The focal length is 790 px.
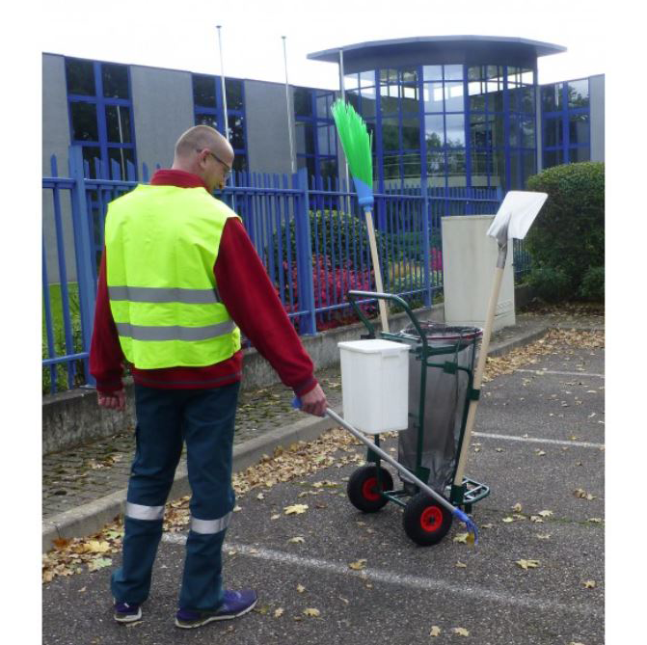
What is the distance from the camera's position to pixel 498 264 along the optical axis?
389 centimetres

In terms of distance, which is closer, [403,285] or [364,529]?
[364,529]

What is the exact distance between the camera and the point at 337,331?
888 cm

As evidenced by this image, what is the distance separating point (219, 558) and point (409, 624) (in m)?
0.83

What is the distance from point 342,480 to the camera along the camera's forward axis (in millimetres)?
5098

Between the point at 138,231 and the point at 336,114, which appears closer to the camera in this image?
the point at 138,231

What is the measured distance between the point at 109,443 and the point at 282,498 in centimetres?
167

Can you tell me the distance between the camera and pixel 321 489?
494 cm

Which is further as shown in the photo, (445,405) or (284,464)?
(284,464)

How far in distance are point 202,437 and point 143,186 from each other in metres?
1.06

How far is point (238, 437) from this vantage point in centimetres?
590

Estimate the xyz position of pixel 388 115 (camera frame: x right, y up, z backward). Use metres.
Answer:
(2.58, 8.27, -31.50)

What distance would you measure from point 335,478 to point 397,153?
27.5 metres

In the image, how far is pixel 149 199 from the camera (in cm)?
310

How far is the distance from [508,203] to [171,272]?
5.72 ft

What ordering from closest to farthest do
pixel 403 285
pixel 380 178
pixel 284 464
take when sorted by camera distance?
pixel 284 464, pixel 403 285, pixel 380 178

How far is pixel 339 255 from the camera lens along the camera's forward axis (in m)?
9.10

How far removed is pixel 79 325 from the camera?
21.3 ft

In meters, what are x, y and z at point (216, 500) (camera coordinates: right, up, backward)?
(-0.43, -0.72, -3.20)

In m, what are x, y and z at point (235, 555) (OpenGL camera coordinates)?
(-0.44, -1.18, -3.98)

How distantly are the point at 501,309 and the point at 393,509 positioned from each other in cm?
727

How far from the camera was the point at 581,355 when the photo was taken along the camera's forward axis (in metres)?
9.82

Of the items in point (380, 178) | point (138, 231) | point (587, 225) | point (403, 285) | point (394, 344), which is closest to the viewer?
point (138, 231)
